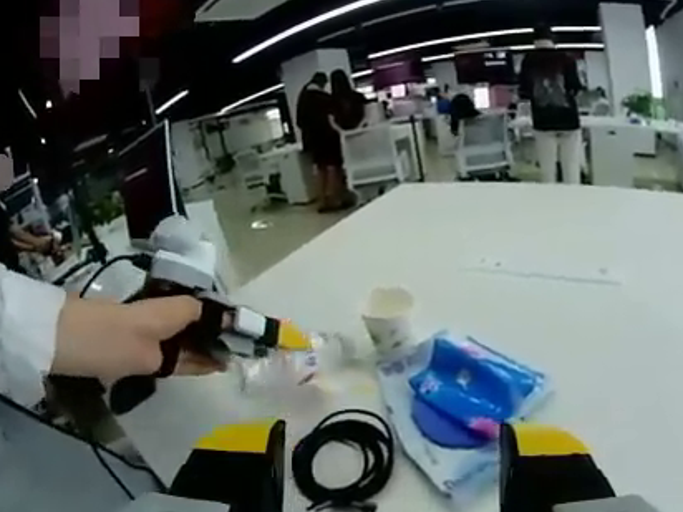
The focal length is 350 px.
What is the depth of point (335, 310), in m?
0.595
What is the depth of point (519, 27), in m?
4.451
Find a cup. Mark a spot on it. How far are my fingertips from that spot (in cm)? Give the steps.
Where the fingertips would meet: at (416, 414), depth ≈ 12.8 cm
Cup: at (388, 310), depth ≈ 45.1 cm
Ahead = object depth − fingertip depth = 45.1 − 12.8 = 32.3 cm
Right of the fingertips ≈ -1.0 cm
Down from the fingertips ≈ -0.5 cm
Distance = √(ahead² + right² + down²) = √(32.3² + (-1.0)² + (-0.5)²) = 32.3 cm
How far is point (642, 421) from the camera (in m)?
0.272
